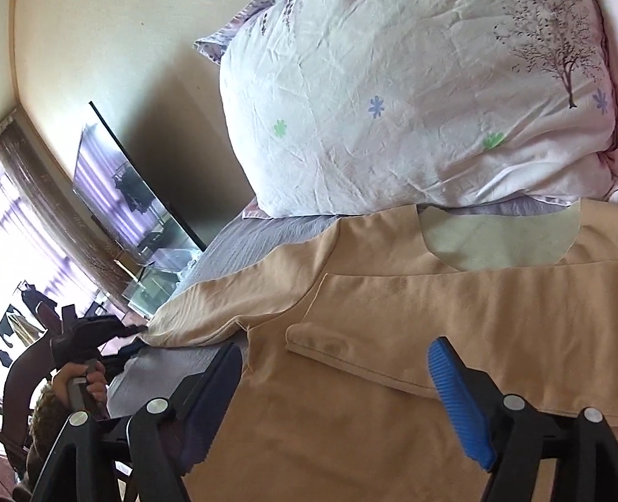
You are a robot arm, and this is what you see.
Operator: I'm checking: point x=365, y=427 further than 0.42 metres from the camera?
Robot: no
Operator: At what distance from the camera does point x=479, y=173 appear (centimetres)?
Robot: I'd estimate 25.5 centimetres.
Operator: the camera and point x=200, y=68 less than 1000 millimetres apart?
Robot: yes
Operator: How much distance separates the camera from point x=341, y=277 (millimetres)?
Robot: Maybe 313 millimetres.
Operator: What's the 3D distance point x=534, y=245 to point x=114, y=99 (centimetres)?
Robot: Close to 119.0 centimetres.
